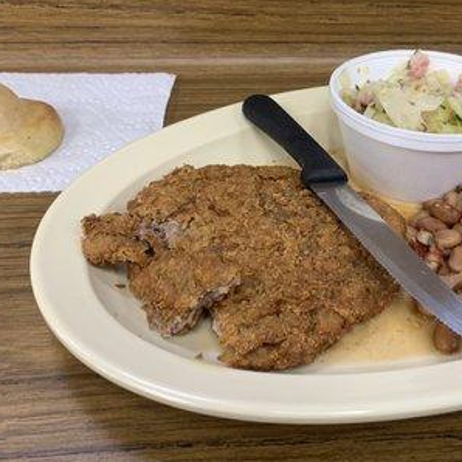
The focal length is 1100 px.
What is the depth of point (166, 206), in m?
0.512
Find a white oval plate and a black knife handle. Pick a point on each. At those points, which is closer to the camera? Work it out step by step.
White oval plate: at (324, 385), depth ≈ 43.5 cm
Black knife handle: at (293, 140), depth ≈ 56.2 cm
Compare the depths: 43.5 < 56.2
Answer: white oval plate
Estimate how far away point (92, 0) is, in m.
0.691
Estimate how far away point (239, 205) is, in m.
0.516
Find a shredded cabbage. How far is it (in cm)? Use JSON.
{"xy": [430, 99], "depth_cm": 56.3}
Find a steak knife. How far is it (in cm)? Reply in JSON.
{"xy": [366, 222], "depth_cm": 50.6}
